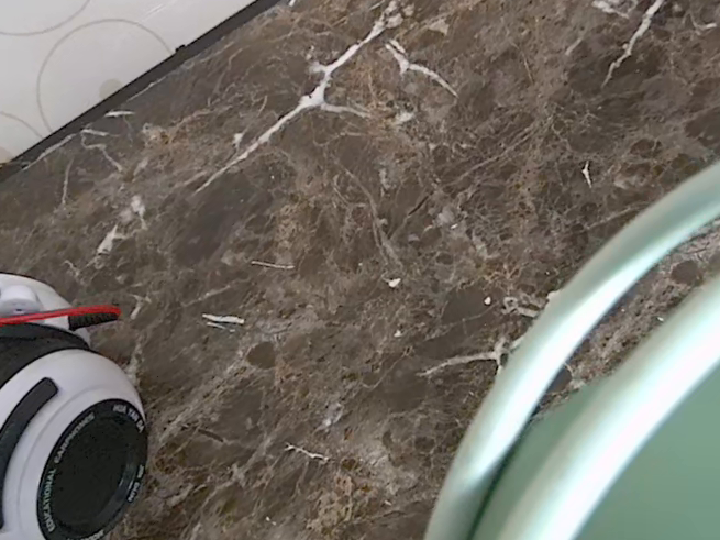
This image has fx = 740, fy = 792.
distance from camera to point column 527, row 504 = 2.7 in
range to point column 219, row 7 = 23.2 in
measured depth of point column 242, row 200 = 19.1 in
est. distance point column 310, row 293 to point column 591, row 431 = 15.1 in
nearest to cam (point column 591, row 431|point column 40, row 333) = point column 591, row 431
